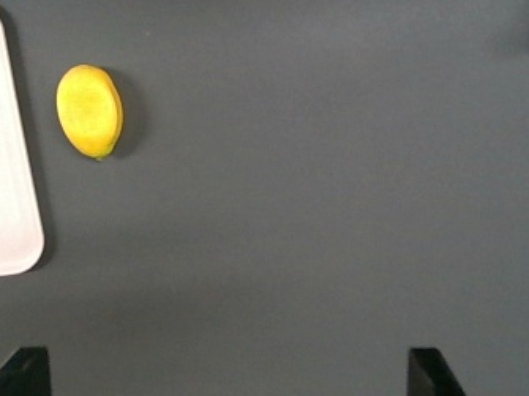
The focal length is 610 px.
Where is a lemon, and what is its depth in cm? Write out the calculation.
Position in the image: (89, 109)
Edges: (69, 69), (111, 152)
Span in the image = √((111 - 69)² + (152 - 69)²) = 93 px
Actual span ≈ 8.4 cm
Distance from the camera = focal length × actual span / span in the image = 610 × 8.4 / 93 = 55.1 cm
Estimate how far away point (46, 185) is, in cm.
59.5
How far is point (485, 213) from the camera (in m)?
0.609
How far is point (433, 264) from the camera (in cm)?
61.6
